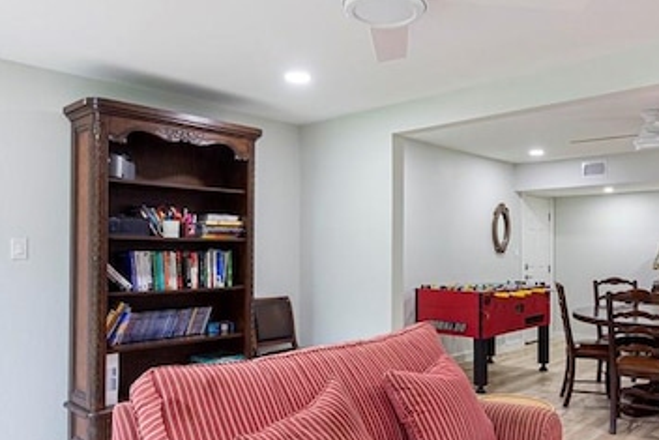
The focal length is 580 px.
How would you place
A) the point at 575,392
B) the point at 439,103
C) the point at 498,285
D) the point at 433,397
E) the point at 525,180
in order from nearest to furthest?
the point at 433,397 < the point at 439,103 < the point at 575,392 < the point at 498,285 < the point at 525,180

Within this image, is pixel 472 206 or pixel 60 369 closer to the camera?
pixel 60 369

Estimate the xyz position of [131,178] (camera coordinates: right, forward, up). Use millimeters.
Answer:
(-1131, 3568, 222)

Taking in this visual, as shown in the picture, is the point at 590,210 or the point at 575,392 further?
the point at 590,210

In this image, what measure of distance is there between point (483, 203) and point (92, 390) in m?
4.62

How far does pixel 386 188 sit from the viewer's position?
4299mm

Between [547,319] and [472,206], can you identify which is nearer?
[547,319]

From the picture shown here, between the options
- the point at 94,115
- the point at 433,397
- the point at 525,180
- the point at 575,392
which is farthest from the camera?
the point at 525,180

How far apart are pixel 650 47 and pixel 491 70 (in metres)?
0.86

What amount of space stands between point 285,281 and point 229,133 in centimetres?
140

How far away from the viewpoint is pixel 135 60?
352cm

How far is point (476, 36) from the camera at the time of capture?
297 cm

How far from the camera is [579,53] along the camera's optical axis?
3.16 metres

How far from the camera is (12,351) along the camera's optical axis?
3.44m

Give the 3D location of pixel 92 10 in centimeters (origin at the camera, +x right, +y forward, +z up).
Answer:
(-104, 283, 92)

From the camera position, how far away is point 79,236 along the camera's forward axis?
3550 millimetres

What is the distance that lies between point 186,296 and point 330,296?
1.14m

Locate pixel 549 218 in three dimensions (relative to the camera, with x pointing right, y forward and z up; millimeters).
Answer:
(3066, 7900, 18)

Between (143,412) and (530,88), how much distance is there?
2905 mm

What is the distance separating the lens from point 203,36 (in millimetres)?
3106

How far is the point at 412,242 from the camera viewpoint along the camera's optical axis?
561 cm

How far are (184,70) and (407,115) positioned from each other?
151cm

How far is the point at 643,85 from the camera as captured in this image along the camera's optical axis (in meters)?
3.05
